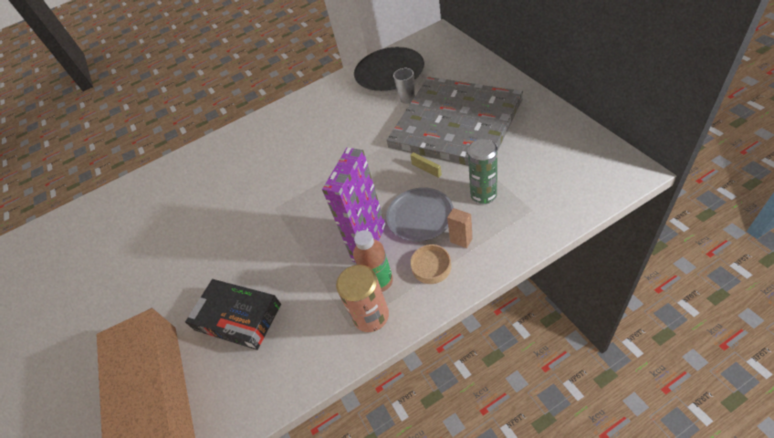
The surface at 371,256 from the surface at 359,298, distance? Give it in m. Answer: 0.086
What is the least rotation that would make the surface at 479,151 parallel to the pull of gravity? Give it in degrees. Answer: 89
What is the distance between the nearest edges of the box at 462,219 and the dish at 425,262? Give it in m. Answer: 0.027
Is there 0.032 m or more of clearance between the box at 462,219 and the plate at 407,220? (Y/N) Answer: N
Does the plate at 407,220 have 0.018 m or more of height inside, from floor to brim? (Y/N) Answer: N
